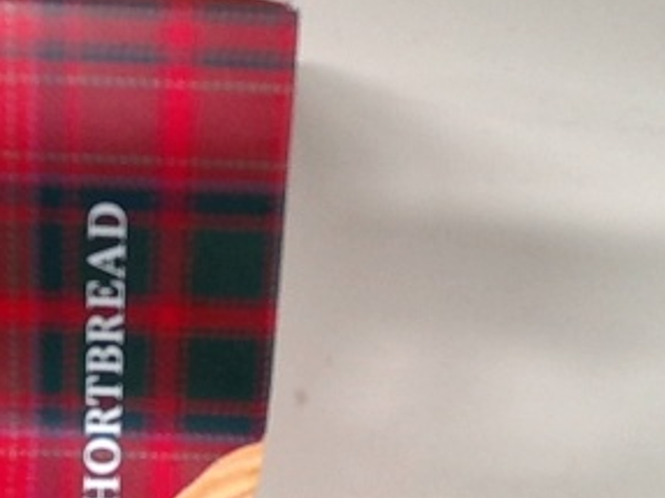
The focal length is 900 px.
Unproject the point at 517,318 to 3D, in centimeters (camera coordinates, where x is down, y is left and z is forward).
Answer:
(1.9, -4.9, 25.6)

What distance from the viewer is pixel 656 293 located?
26.1 cm

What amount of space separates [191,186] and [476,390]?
0.172 metres

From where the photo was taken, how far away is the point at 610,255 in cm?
25.7

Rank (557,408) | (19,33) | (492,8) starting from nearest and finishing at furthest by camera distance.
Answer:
(19,33), (492,8), (557,408)

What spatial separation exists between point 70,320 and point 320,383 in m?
0.154

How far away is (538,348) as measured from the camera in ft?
0.847

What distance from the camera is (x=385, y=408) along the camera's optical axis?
253 millimetres

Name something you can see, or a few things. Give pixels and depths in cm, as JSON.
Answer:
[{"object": "box", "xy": [103, 357], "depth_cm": 10.1}]

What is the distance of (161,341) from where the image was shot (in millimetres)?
102

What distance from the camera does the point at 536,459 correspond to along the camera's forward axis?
0.263 metres

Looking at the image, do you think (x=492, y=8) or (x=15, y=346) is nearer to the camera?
(x=15, y=346)

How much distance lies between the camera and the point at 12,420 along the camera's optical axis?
10.0cm

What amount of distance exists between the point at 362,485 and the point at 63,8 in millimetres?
190

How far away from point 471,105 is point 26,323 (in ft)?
0.549

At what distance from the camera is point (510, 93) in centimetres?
24.5

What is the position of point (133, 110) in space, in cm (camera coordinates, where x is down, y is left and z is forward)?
(-1.5, 2.2, 9.7)

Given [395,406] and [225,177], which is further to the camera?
[395,406]
